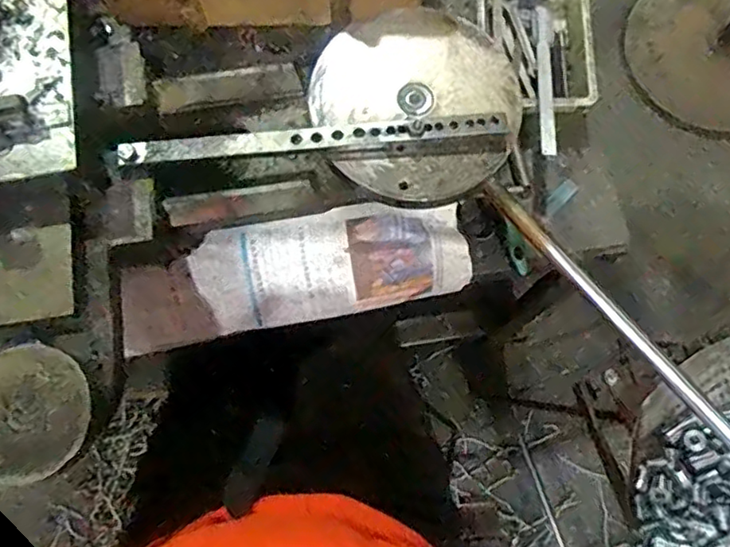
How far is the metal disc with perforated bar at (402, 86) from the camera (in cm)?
54.6
